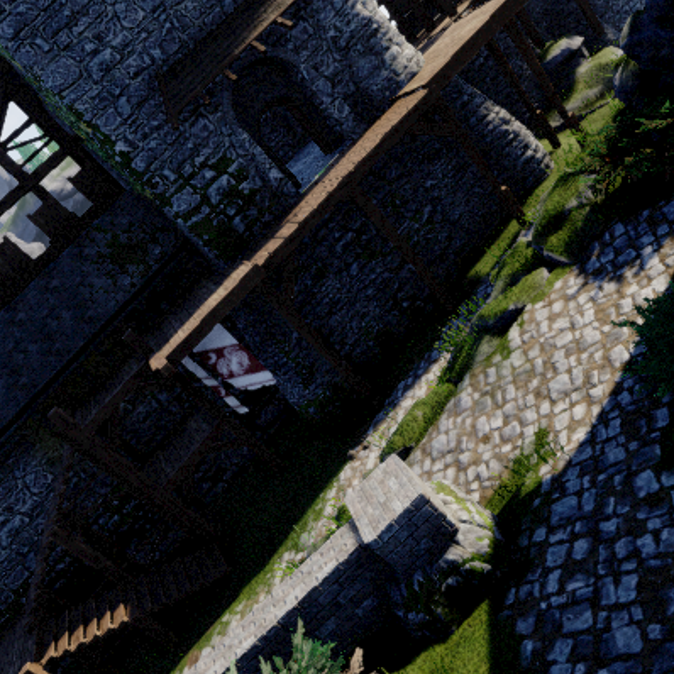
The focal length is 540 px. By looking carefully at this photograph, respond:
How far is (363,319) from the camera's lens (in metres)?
18.9

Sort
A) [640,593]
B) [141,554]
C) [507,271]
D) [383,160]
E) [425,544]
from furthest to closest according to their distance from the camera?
[141,554] → [383,160] → [507,271] → [425,544] → [640,593]

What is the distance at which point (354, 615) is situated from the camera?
7664 millimetres

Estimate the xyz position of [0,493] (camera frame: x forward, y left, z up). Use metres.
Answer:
(17.76, 11.41, -5.25)

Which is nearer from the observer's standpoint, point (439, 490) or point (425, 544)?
point (425, 544)

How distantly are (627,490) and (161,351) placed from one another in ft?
40.0

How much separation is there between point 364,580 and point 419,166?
1523cm

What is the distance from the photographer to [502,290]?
1392 cm

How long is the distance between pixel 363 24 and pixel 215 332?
38.1 feet

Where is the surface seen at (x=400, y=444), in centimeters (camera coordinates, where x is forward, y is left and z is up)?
(1243, -136, -236)

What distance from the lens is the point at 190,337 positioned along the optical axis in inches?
579

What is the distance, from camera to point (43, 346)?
684 inches

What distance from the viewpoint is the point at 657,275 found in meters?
9.73

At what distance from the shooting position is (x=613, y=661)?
524 cm

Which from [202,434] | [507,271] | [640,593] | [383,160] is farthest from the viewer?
[383,160]

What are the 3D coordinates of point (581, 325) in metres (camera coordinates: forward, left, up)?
(10.36, -4.44, 0.24)

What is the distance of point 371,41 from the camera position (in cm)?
1818

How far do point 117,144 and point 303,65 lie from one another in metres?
6.66

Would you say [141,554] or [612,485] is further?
[141,554]

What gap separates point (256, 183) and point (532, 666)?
50.1 ft

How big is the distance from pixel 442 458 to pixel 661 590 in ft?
19.1

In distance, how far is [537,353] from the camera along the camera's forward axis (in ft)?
35.5

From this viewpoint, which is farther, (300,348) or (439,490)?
(300,348)
